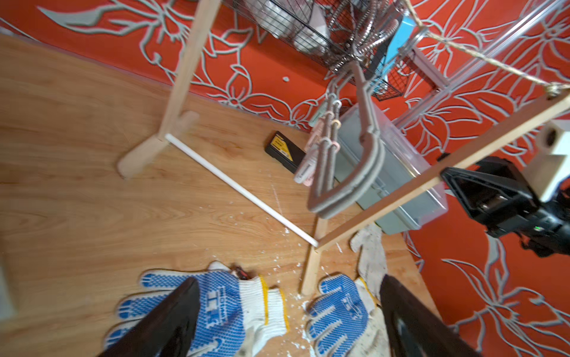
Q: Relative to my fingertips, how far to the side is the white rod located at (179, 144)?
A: Close to 23.3 centimetres to the left.
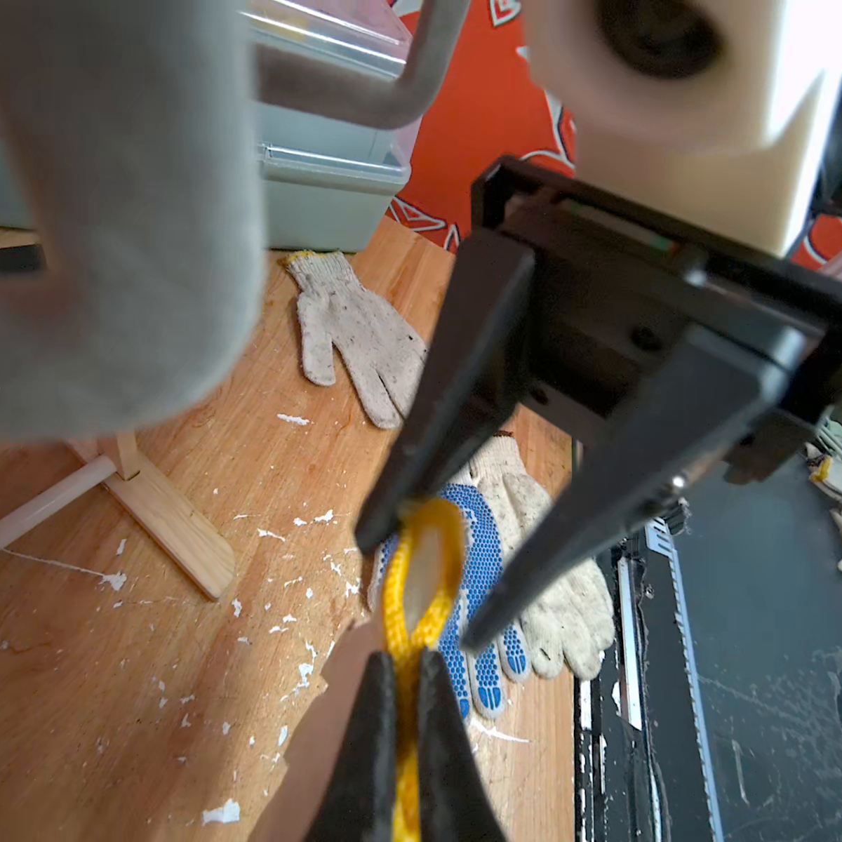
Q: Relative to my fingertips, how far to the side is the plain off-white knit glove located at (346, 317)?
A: Close to 5.6 centimetres to the left.
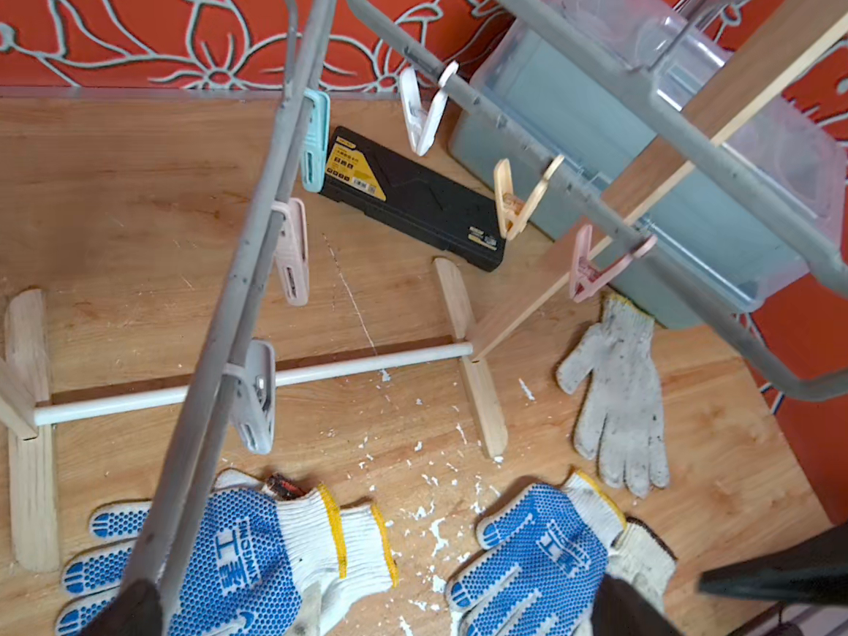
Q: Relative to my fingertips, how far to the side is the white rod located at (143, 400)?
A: Close to 19.8 centimetres to the left.
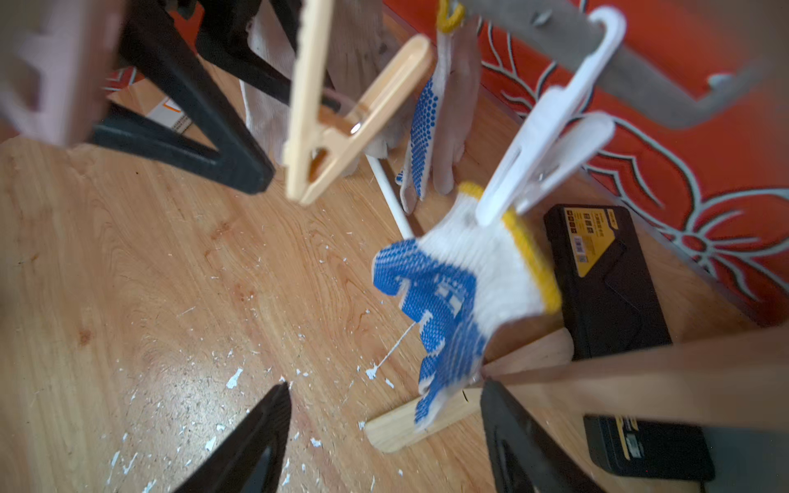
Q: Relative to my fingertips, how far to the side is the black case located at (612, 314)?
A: Close to 22.8 centimetres to the right.
